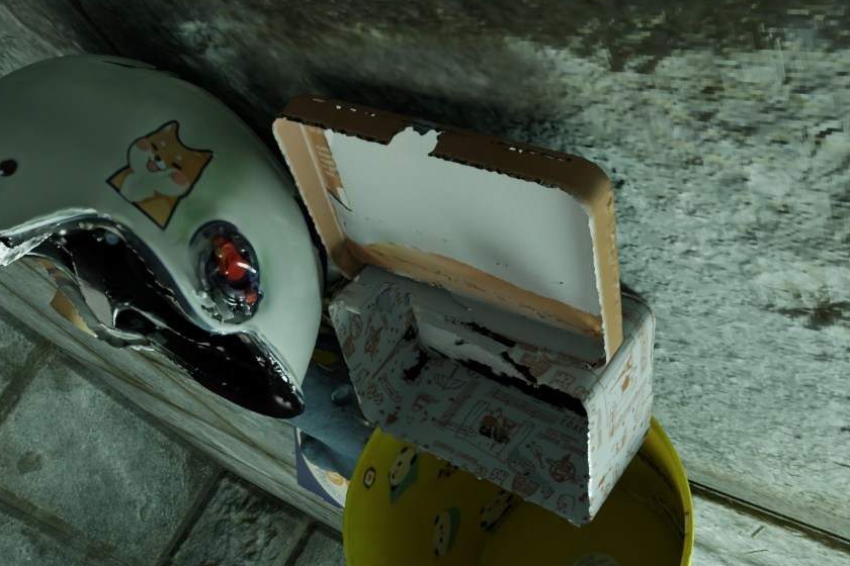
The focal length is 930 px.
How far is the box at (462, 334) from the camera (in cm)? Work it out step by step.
Edges: (294, 99), (590, 519)
True size ≈ 28.6 cm
Size in pixels = √((590 − 294)² + (519 − 99)²) = 514 px
Distance from the camera = focal length × true size / size in pixels = 930 × 28.6 / 514 = 51.7 cm
